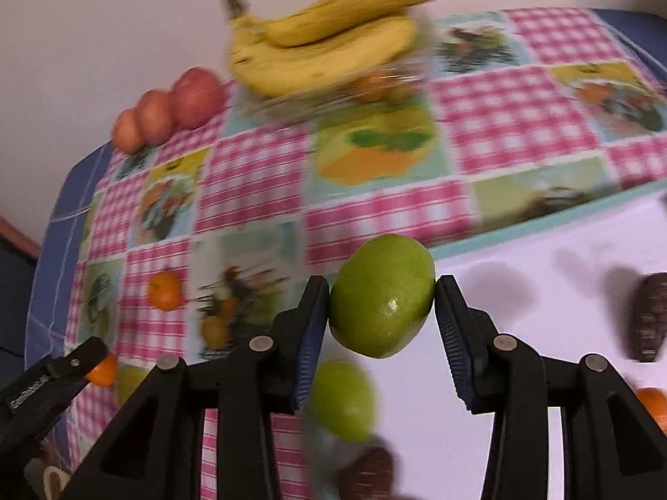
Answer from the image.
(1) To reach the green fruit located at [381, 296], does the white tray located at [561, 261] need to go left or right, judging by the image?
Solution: left
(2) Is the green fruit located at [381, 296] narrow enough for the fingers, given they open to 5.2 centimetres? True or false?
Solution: true
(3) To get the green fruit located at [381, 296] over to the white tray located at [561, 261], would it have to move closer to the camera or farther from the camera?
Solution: farther
